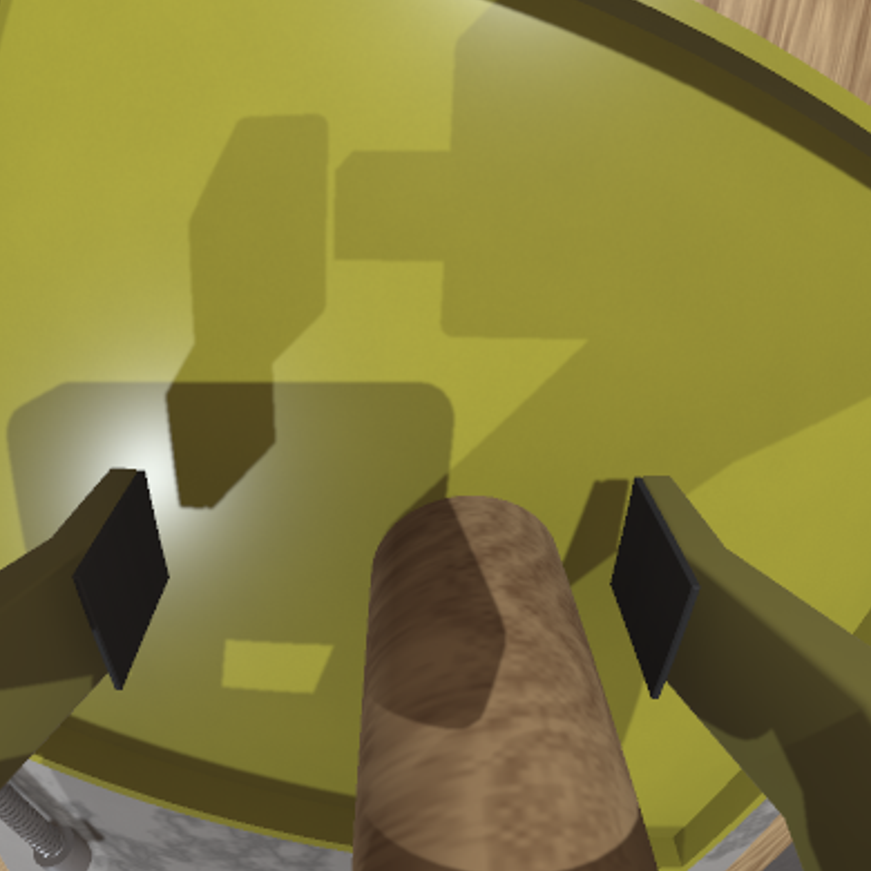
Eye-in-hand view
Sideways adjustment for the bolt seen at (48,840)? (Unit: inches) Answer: Left by 4.6 in
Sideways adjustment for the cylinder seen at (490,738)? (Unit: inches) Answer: Right by 0.5 in
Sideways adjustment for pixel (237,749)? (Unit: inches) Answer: Left by 1.6 in
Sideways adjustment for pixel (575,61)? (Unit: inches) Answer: Right by 1.1 in
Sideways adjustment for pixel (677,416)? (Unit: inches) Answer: Right by 2.0 in
